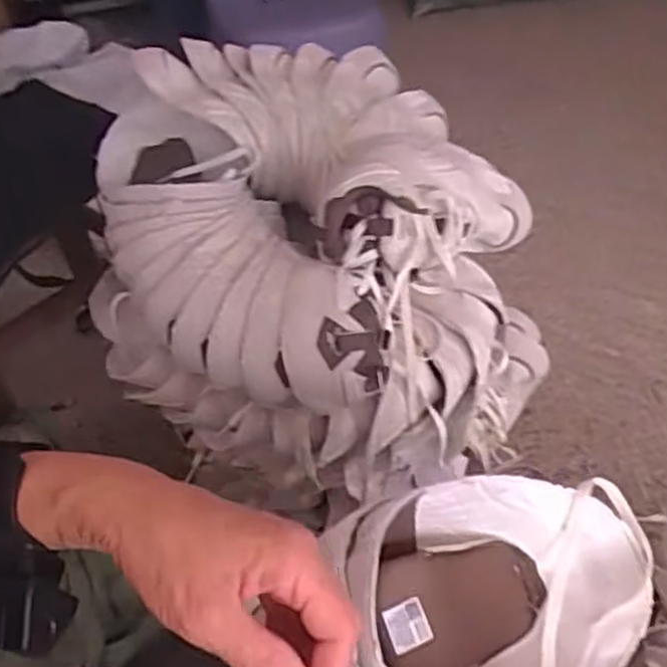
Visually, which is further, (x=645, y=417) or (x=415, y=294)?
(x=645, y=417)

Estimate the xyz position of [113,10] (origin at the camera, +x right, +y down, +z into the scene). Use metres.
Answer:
(-0.539, -0.789, 1.840)

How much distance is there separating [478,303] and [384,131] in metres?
0.188

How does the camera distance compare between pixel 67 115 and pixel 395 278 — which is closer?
pixel 395 278

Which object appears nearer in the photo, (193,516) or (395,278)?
(193,516)

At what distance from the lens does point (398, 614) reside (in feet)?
1.435

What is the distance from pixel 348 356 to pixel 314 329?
0.034 m

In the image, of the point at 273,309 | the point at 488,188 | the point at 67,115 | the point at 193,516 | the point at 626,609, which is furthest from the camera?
the point at 67,115

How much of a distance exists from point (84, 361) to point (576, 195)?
0.953 metres

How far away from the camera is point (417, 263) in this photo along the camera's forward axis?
0.653 m

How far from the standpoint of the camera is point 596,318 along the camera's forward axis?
3.928 feet

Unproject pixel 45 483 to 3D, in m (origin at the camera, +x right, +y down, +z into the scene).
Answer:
(-0.125, 0.065, 0.324)

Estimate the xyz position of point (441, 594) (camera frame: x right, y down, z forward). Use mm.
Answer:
(65, 157, 447)

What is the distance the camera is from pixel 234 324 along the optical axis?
0.626m

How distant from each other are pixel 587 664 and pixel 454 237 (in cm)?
36.8

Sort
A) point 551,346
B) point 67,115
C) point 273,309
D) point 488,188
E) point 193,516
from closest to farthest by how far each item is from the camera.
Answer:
point 193,516, point 273,309, point 488,188, point 67,115, point 551,346

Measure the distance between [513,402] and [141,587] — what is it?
2.171 feet

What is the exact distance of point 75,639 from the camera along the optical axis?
698 mm

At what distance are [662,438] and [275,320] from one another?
27.71 inches

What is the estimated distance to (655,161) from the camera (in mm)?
1468

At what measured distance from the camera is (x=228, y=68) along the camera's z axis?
2.586 feet

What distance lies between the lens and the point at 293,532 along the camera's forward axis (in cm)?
31.6

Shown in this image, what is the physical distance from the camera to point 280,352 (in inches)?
23.78
